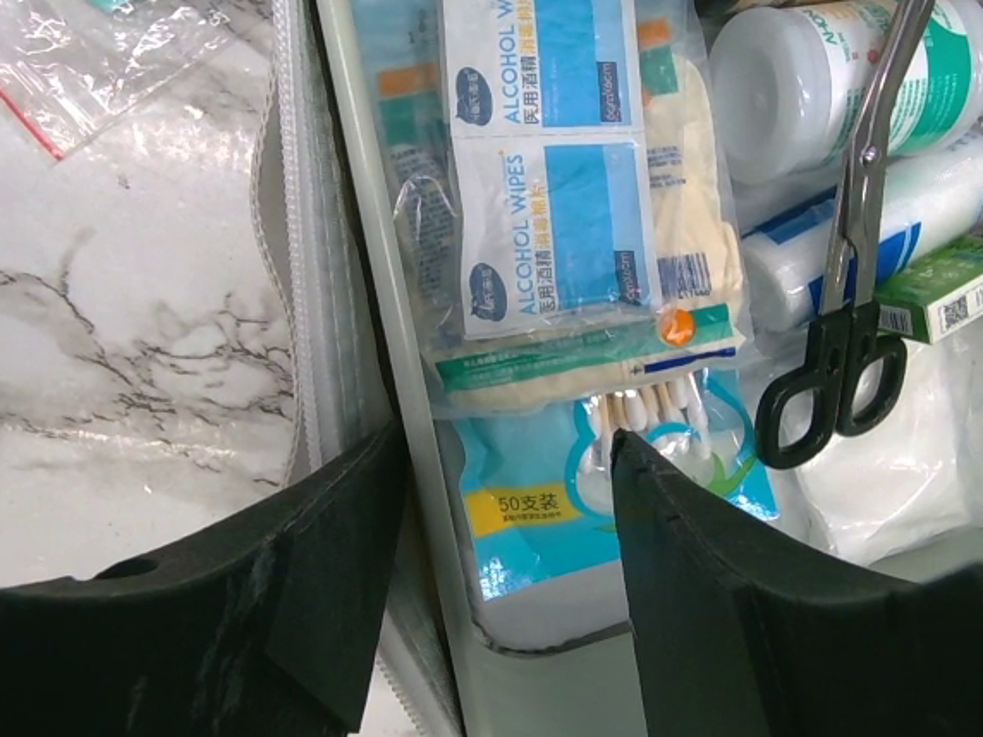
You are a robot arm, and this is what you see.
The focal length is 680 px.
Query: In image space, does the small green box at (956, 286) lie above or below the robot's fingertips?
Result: above
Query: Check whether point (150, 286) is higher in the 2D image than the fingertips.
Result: yes
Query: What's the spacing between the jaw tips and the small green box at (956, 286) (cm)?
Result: 14.6 cm
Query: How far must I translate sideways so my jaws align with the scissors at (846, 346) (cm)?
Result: right: 10.0 cm
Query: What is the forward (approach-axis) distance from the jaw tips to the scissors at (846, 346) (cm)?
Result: 4.7 cm
